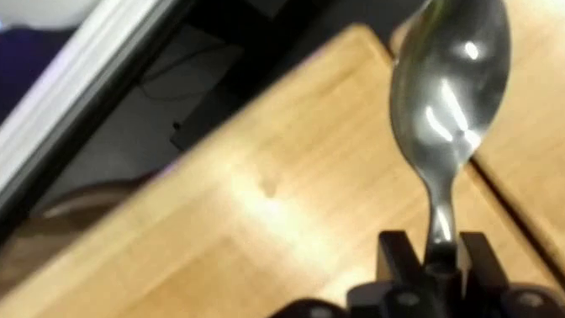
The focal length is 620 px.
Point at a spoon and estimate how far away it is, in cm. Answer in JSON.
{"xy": [451, 76], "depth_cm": 15.6}
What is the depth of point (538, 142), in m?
0.290
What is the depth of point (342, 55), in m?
0.294
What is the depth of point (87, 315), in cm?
32.9
